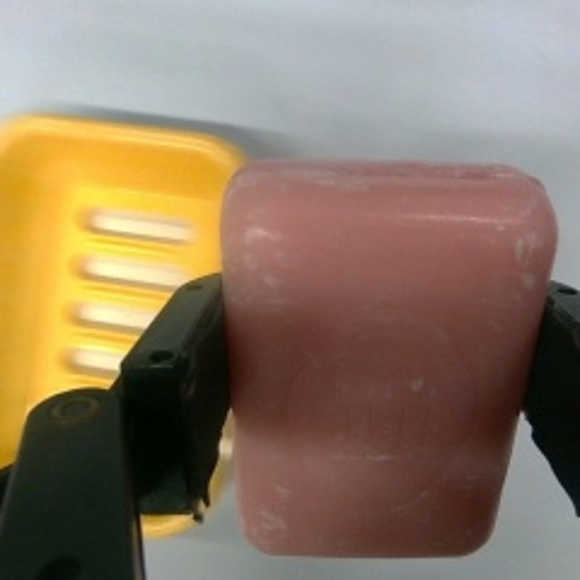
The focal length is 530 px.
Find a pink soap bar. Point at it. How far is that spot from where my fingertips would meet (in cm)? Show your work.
Where the fingertips would meet: pixel (362, 320), depth ≈ 11.2 cm
Pink soap bar: pixel (387, 257), depth ≈ 7.0 cm
Forward = object depth − fingertip depth = 7.0 − 11.2 = -4.2 cm
Right of the fingertips ≈ 0.0 cm
Down from the fingertips ≈ -1.1 cm
Straight-line distance = √(forward² + right² + down²) = √((-4.2)² + 0.0² + (-1.1)²) = 4.3 cm
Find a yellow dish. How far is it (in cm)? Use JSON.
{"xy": [95, 206], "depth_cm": 19.2}
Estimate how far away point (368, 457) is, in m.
0.082
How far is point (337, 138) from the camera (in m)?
0.199
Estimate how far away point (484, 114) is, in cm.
19.7
